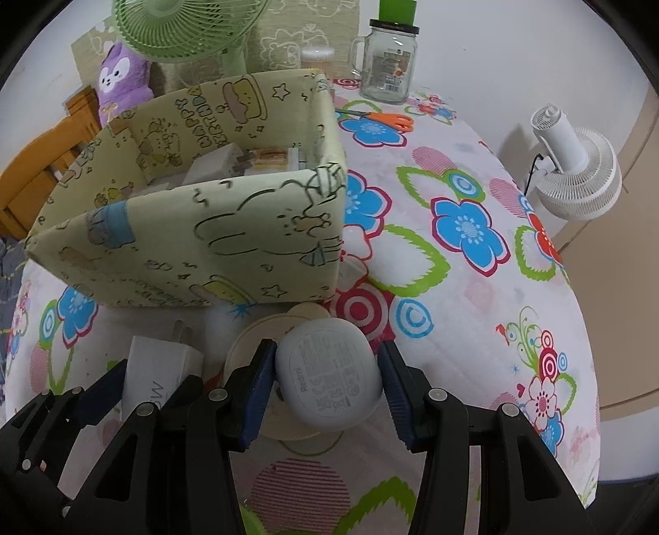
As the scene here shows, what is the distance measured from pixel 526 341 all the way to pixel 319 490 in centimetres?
17.9

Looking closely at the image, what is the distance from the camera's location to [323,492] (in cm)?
10.7

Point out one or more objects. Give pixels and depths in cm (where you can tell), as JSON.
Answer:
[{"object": "box", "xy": [206, 229], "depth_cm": 8.6}, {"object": "green fan", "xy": [180, 28]}, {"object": "white fan", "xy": [572, 164]}, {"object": "white Redmi earbud case", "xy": [329, 378], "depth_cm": 10.1}]

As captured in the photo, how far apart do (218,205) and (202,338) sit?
0.345ft

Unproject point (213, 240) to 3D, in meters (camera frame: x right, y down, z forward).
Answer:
(-0.045, -0.016, 0.092)

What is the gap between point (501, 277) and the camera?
0.174 m

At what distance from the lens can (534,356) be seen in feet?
0.466

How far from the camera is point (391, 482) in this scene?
0.359ft

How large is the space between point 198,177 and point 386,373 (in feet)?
0.610

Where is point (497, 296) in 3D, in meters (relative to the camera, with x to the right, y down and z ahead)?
(0.132, 0.011, 0.166)

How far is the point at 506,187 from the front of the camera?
23.4 cm

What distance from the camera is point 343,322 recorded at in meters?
0.115

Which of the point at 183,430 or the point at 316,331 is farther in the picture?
the point at 316,331

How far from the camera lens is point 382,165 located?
0.757 ft

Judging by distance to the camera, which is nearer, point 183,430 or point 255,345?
point 183,430

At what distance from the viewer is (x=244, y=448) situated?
0.063 m

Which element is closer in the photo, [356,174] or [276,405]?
[276,405]

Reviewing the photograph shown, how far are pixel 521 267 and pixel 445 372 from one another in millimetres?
128
